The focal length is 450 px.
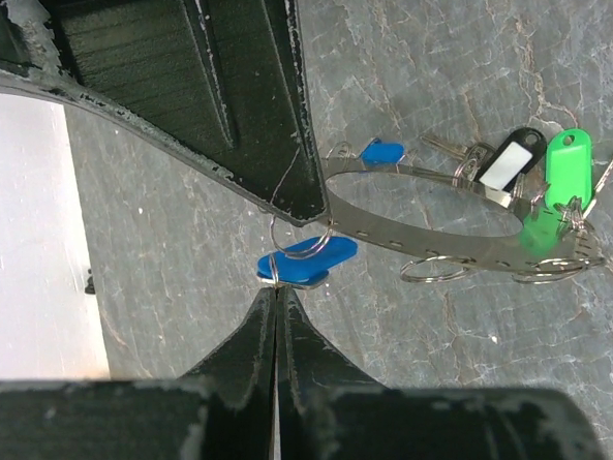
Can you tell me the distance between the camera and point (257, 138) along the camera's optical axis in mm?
128

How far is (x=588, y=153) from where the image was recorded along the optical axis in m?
0.239

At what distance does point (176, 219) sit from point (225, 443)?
460 millimetres

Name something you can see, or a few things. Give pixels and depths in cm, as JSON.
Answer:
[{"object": "blue-tagged key", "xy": [308, 261], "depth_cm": 16.2}]

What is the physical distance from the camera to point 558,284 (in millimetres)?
271

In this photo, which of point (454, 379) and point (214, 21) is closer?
point (214, 21)

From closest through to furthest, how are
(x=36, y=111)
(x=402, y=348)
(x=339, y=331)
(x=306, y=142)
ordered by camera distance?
1. (x=306, y=142)
2. (x=402, y=348)
3. (x=339, y=331)
4. (x=36, y=111)

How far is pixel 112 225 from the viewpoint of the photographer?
56.3 centimetres

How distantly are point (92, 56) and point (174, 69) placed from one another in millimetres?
20

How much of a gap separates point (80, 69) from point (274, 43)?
5.0 centimetres

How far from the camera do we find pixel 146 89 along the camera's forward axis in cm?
11.4

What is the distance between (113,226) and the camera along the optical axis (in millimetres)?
564

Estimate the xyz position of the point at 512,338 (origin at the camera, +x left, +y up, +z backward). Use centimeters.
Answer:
(-13.1, -7.0, -29.1)

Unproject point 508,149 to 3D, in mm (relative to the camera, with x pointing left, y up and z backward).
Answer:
(-116, 46, -264)

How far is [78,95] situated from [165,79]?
2.2 centimetres

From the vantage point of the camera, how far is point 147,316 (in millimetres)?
551

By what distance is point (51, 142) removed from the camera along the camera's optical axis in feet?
1.980

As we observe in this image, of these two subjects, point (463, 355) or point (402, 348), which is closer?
point (463, 355)
